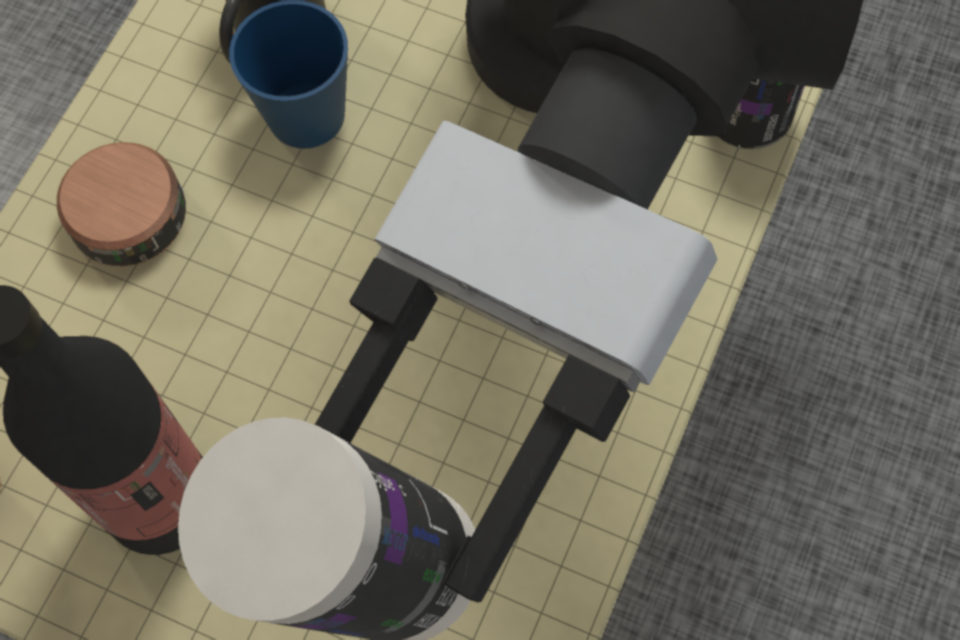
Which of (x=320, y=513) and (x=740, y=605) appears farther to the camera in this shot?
(x=740, y=605)

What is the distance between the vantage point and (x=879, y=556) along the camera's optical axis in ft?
5.054

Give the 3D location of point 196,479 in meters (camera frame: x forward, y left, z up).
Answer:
(0.460, 0.096, -0.054)

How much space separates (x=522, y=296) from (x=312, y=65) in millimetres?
514

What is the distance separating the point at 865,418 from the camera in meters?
1.606

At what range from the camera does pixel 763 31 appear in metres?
0.537

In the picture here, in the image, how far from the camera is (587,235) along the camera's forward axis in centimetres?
53.3

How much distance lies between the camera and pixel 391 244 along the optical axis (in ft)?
1.823

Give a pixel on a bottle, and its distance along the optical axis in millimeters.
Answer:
(320,535), 442 millimeters

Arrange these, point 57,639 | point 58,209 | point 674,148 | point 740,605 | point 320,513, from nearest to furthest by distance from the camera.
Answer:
point 320,513
point 674,148
point 57,639
point 58,209
point 740,605

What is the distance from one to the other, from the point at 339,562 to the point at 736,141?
2.029 ft

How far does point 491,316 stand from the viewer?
545mm

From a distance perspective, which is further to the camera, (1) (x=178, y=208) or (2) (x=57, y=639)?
(1) (x=178, y=208)

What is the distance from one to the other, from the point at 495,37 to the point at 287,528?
2.004 ft

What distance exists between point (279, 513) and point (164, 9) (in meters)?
0.695

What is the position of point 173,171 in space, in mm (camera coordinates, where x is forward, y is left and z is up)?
(954, 215, 104)

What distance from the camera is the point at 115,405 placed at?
2.298ft

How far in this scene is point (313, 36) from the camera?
3.177ft
